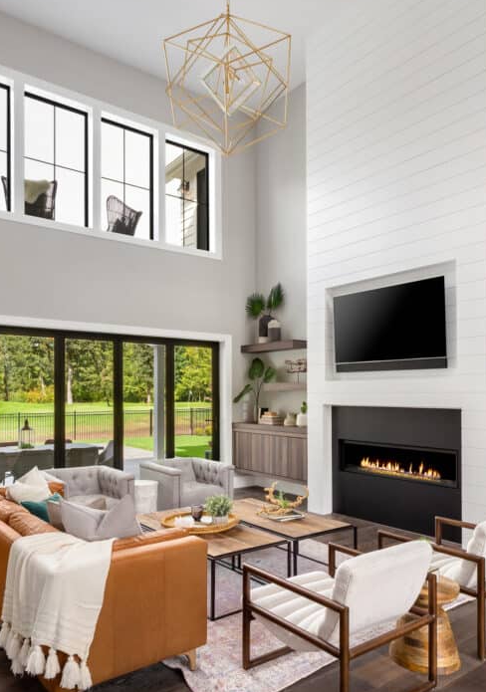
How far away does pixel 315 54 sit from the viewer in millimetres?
6895

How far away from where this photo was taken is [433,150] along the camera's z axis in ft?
18.0

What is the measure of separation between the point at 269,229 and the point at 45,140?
10.9 feet

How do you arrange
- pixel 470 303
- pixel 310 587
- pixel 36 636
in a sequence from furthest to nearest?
pixel 470 303 > pixel 310 587 > pixel 36 636

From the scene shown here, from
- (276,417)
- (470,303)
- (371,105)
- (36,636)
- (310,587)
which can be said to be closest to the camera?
(36,636)

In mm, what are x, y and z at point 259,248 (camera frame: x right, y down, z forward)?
(250, -1500, 8535)

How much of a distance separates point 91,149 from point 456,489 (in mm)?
5931

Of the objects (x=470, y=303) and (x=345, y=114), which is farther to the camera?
(x=345, y=114)

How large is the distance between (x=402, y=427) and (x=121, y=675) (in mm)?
3950

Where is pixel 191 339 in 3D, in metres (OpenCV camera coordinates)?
(-0.74, -0.09, 7.81)

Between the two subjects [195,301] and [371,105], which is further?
[195,301]

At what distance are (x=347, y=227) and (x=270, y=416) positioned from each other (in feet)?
9.08

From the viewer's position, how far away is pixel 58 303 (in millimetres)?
6633

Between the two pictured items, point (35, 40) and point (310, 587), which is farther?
point (35, 40)

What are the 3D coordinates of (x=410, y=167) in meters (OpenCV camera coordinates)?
(1.71, -1.81, 5.69)

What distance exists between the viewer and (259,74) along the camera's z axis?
765 cm

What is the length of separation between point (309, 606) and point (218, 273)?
6.00 metres

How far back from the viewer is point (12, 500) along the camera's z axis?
12.4 feet

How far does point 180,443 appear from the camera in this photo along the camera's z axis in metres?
7.65

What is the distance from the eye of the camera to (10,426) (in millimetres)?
6281

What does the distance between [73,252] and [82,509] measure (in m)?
4.52

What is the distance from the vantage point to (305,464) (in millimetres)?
6813

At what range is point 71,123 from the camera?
23.3 feet
